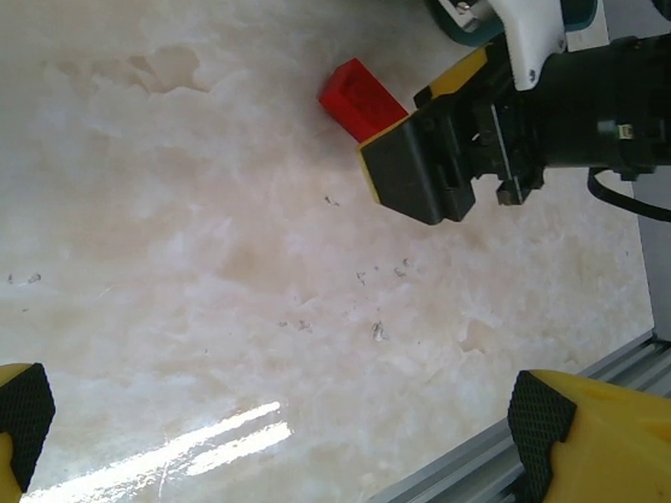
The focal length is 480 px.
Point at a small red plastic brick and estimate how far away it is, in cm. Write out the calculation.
Pixel: (355, 99)
Edges: (339, 122), (381, 84)
Size in pixels = √((381 − 339)² + (122 − 84)²) = 57 px
Actual size ≈ 3.8 cm
Distance = focal length × actual size ÷ size in pixels = 480 × 3.8 ÷ 57 = 32.0 cm
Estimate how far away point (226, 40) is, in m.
0.28
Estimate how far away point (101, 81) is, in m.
0.24
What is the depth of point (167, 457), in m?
0.24
